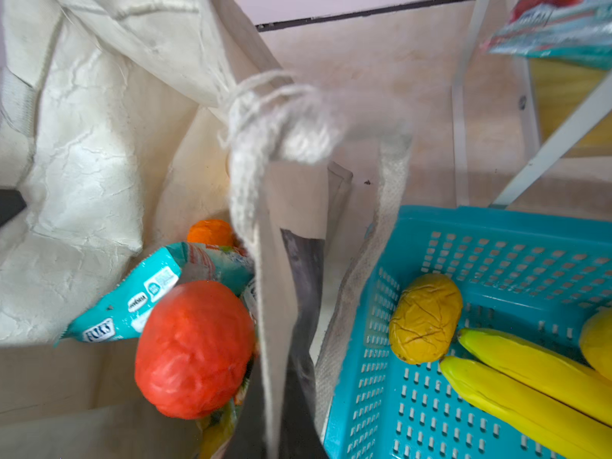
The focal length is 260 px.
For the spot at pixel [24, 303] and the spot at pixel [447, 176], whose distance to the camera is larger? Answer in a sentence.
Between the spot at pixel [447, 176] and the spot at pixel [24, 303], the one that lies farther from the camera is the spot at pixel [447, 176].

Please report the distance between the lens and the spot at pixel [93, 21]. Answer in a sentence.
The camera is separated from the spot at pixel [93, 21] by 133 mm.

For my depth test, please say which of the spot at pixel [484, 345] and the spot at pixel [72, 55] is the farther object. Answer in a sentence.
Comparing the spot at pixel [72, 55] and the spot at pixel [484, 345], the more distant object is the spot at pixel [484, 345].

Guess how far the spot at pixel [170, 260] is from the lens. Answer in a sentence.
Along the camera's viewing axis, the spot at pixel [170, 260] is 169 mm out.

